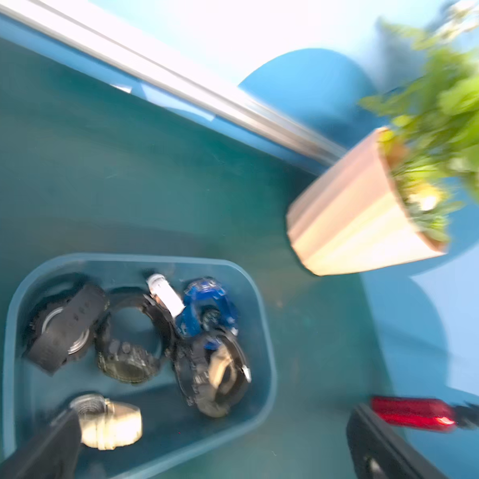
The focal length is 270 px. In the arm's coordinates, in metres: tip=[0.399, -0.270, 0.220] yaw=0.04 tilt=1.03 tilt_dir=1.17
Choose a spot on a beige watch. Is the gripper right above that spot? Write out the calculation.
Beige watch: at (111, 424)
Going straight down, the gripper lands at: (86, 387)
Offset right in the picture ≈ 0.010 m
Offset up in the picture ≈ -0.022 m
Picture right, in the arm's axes = (cos(yaw), sin(yaw)) = (cos(0.04), sin(0.04)) = (0.999, 0.040)
Picture up, in the arm's axes = (-sin(yaw), cos(yaw)) = (-0.040, 0.999)
Move = offset right · picture right + offset up · picture up = 0.010 · (0.999, 0.040) + (-0.022) · (-0.040, 0.999) = (0.011, -0.022) m
Target = tip + move = (0.399, -0.270) + (0.011, -0.022) = (0.410, -0.292) m
Distance to move = √(0.011² + (-0.022)²) = 0.025 m
Lined up (within 0.02 m)? 0.025 ≥ 0.02, so no
